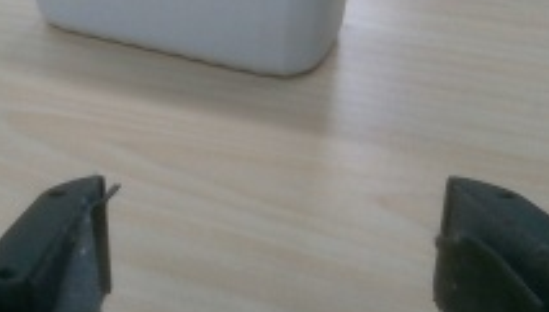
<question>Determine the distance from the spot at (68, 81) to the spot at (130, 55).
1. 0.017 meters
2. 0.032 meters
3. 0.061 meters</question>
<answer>2. 0.032 meters</answer>
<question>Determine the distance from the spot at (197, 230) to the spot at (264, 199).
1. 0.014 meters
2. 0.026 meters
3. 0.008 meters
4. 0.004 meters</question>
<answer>2. 0.026 meters</answer>
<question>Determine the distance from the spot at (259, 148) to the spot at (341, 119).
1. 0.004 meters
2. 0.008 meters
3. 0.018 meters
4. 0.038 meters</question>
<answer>4. 0.038 meters</answer>
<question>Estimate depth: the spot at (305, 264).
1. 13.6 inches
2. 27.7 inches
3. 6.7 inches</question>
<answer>3. 6.7 inches</answer>
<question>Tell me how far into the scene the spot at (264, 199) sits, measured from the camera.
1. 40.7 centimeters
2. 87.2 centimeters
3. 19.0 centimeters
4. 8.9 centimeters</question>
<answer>3. 19.0 centimeters</answer>
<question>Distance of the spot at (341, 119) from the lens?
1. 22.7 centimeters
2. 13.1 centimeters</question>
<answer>1. 22.7 centimeters</answer>
